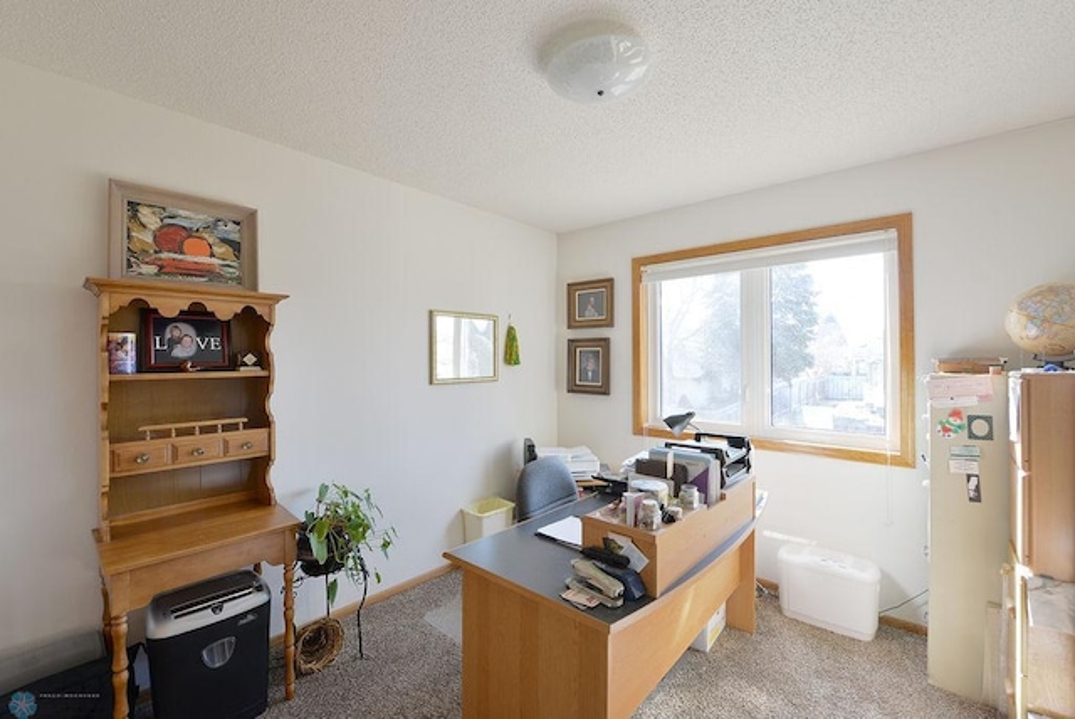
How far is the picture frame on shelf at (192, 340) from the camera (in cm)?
195.2
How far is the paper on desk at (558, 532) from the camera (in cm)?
180.7
